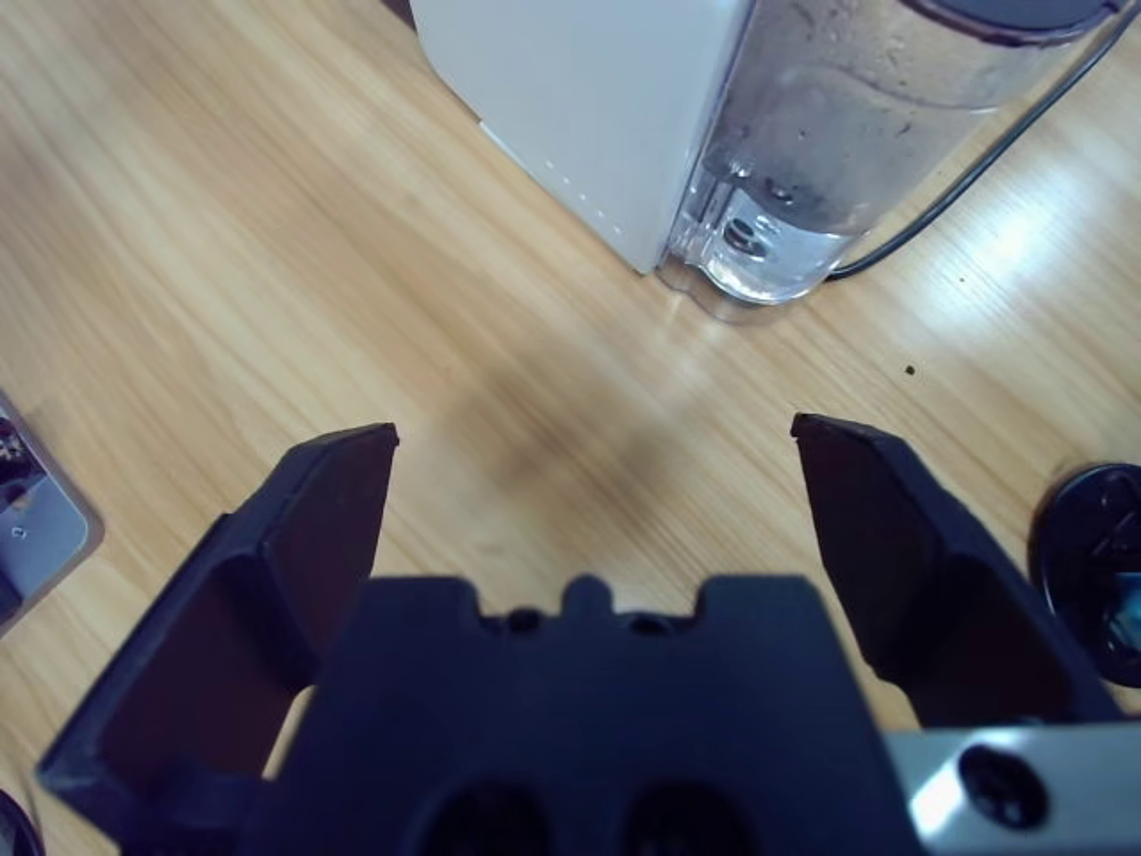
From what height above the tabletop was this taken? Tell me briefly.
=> The camera is at 25 cm.
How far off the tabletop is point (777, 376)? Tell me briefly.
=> Its height is 0 cm.
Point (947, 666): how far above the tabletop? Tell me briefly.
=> It's 18 cm up.
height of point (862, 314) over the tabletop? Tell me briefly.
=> Its height is 0 cm.
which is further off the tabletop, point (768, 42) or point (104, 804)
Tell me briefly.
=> Point (104, 804) is higher.
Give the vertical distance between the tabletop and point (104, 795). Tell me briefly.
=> It's 20 cm up.
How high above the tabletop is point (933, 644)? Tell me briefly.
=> It's 18 cm up.
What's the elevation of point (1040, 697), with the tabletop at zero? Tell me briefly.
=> It's 19 cm up.
